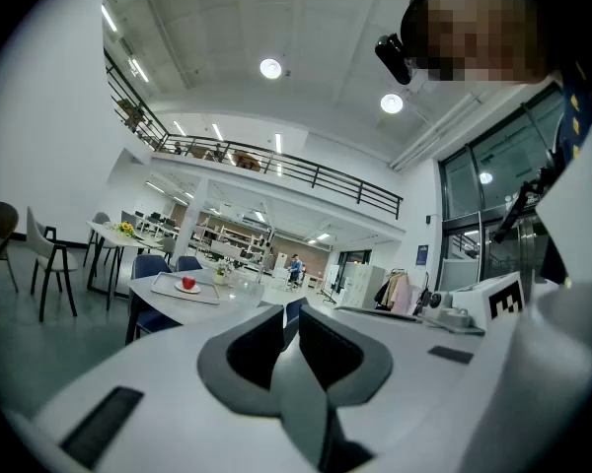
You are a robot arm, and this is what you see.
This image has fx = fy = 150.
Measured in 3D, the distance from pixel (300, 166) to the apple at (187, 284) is 3.82 m.
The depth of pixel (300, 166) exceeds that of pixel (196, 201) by 0.55 m.
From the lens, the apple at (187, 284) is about 0.72 m away.
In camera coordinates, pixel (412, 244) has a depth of 3.19 m.
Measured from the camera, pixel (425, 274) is 2.49 m away.
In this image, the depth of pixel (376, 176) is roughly 4.12 m.
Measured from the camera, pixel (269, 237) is 3.31 m away.
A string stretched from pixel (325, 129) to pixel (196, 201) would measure 4.16 m.
